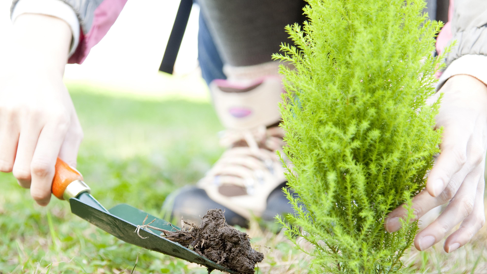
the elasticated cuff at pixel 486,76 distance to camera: 50.2 cm.
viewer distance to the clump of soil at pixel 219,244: 50.3 cm.
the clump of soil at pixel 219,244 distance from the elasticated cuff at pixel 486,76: 27.0 cm.
